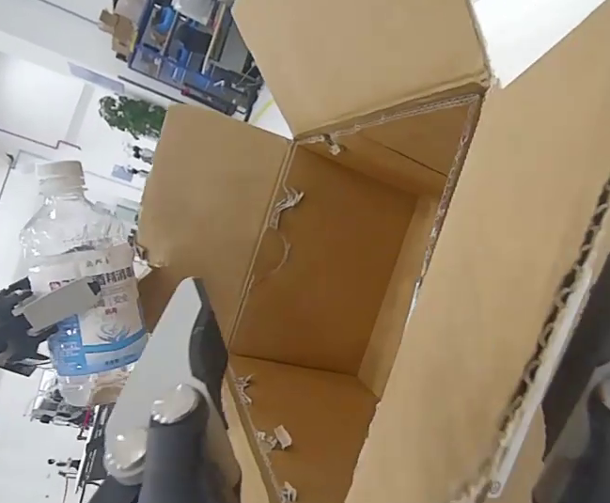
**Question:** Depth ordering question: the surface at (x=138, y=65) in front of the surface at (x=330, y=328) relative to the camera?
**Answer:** No

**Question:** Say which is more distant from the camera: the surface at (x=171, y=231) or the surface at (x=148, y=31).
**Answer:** surface at (x=148, y=31)

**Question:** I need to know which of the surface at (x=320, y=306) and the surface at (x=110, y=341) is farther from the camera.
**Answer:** surface at (x=320, y=306)

